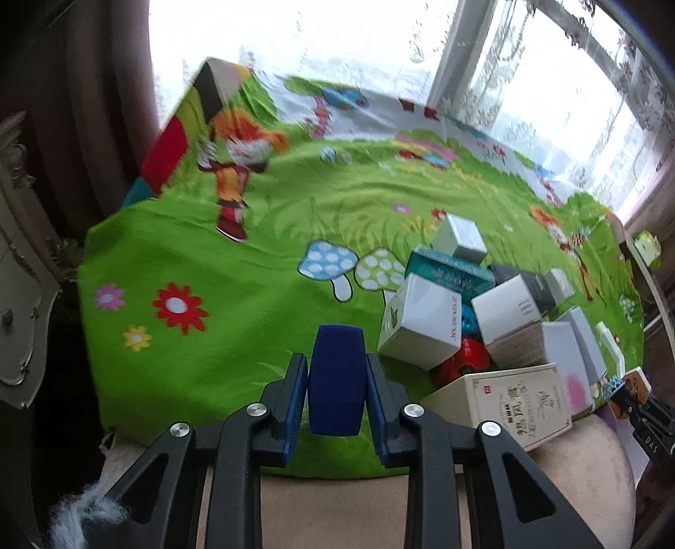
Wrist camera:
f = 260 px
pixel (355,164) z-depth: 32.3 cm.
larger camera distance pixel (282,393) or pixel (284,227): Pixel (284,227).
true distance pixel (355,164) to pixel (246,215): 19.1 cm.
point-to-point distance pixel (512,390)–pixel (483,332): 4.2 cm.
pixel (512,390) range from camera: 11.2 cm.
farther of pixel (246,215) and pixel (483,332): Pixel (246,215).
